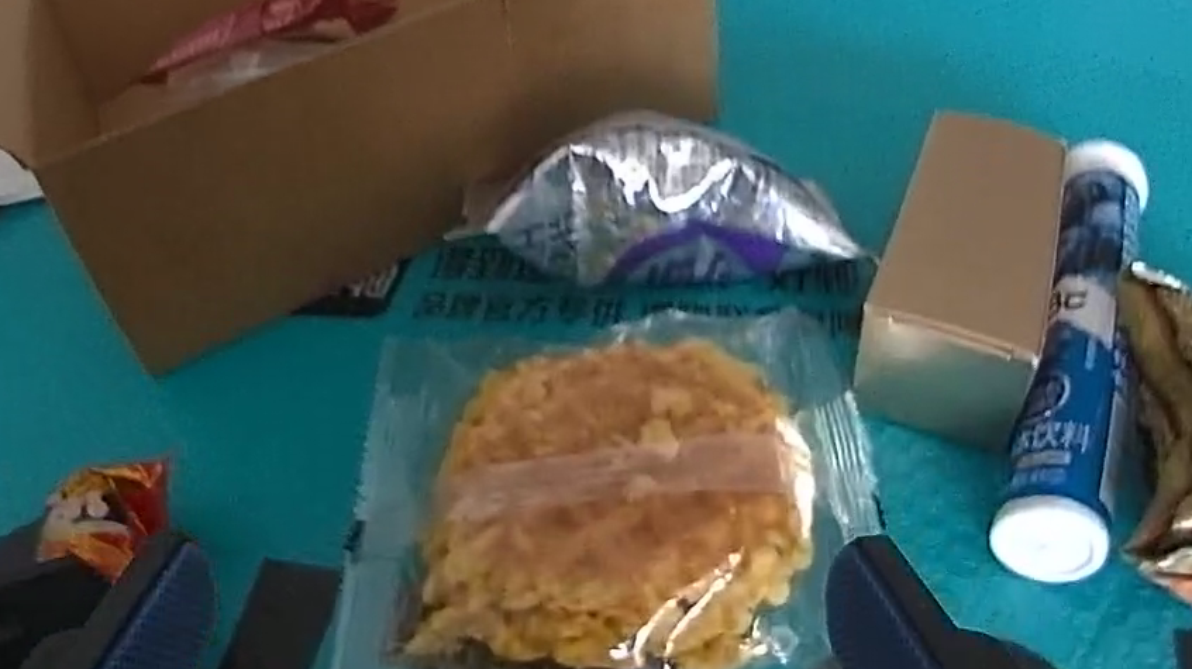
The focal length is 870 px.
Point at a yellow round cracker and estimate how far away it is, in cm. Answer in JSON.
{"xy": [610, 511], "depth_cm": 17.3}
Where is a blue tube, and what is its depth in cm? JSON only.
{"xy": [1075, 357], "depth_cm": 17.7}
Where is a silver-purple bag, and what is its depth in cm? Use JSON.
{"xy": [667, 202], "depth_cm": 23.7}
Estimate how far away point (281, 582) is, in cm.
20.5
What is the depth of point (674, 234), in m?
0.242
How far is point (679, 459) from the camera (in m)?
0.178
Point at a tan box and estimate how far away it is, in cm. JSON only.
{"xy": [963, 272], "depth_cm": 19.4}
